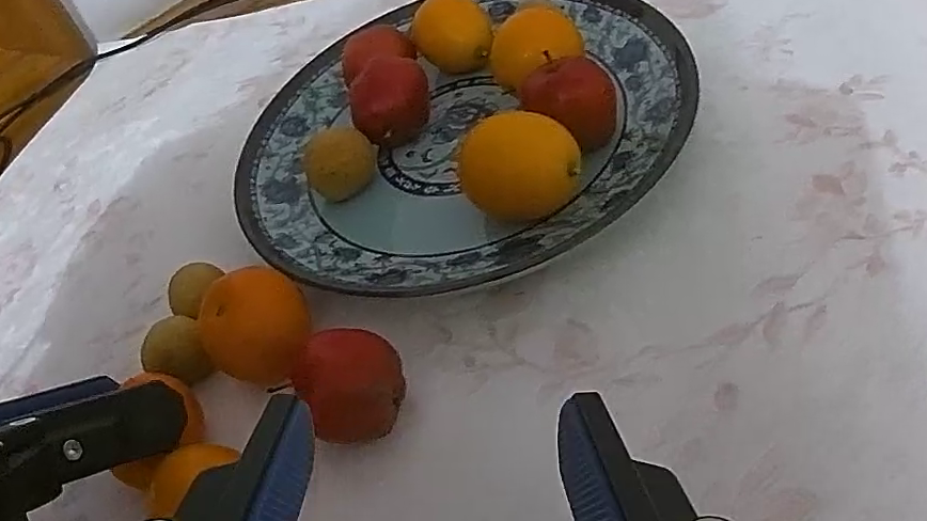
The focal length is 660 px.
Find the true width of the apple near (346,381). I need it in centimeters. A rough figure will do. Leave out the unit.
3
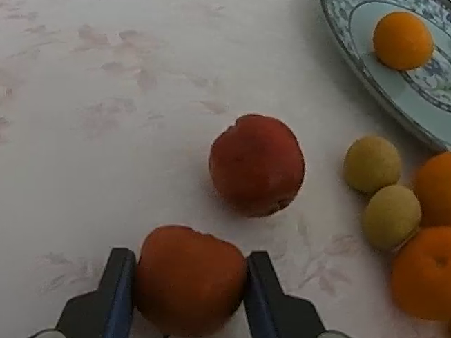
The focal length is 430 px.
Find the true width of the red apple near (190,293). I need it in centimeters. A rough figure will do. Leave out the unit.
3
